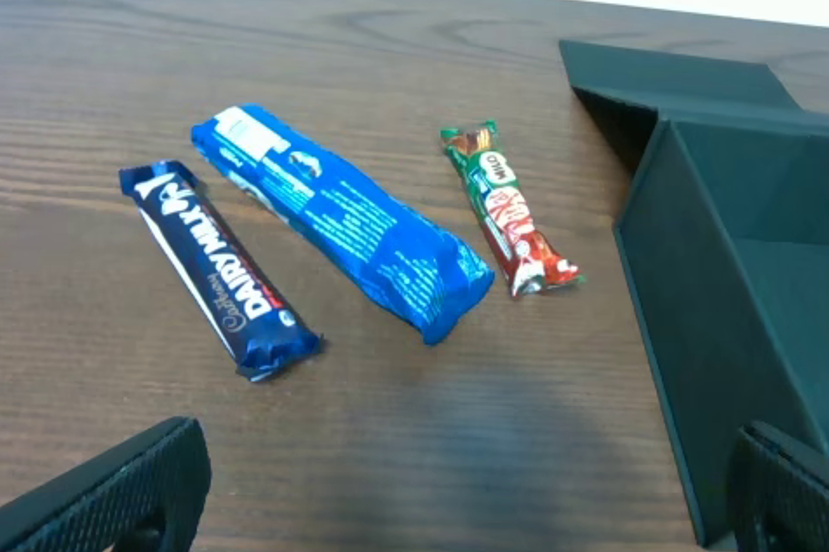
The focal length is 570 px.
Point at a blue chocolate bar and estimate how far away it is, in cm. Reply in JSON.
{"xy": [413, 267], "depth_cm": 25.6}
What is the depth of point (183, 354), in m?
0.25
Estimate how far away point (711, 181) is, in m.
0.31
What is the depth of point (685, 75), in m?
0.49
